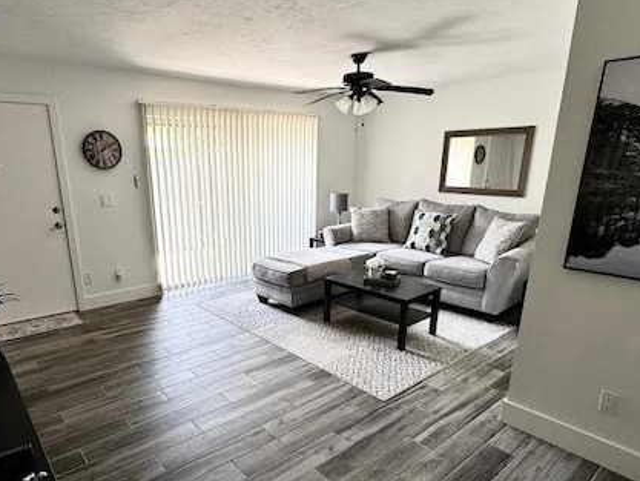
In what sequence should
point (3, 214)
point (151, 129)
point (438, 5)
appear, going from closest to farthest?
1. point (438, 5)
2. point (3, 214)
3. point (151, 129)

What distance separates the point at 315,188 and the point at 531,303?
406cm

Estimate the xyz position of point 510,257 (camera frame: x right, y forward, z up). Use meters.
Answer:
(1.65, 3.88, -0.18)

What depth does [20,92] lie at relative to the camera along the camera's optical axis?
137 inches

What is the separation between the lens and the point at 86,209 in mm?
3944

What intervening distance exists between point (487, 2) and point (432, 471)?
2565 millimetres

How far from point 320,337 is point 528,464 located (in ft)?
5.87

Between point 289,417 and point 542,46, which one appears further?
point 542,46

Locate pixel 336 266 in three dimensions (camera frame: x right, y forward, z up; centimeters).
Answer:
(15, 429, -29)

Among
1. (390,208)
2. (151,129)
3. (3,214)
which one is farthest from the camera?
(390,208)

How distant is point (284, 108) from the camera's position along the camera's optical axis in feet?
17.8

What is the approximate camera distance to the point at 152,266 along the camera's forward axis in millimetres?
4466

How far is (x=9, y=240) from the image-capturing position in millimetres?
3499

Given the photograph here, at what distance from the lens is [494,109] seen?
5.05 meters

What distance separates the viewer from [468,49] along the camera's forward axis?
3720mm

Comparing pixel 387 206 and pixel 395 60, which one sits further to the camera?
pixel 387 206

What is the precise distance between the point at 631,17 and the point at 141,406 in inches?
120

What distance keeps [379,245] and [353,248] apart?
15.8 inches

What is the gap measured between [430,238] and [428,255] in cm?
25

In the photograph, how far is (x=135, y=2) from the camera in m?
2.37

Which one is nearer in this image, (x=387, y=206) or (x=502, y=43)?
(x=502, y=43)

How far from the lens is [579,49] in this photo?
6.69 ft

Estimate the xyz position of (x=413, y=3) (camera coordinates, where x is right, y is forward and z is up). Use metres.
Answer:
(0.50, 2.60, 1.31)
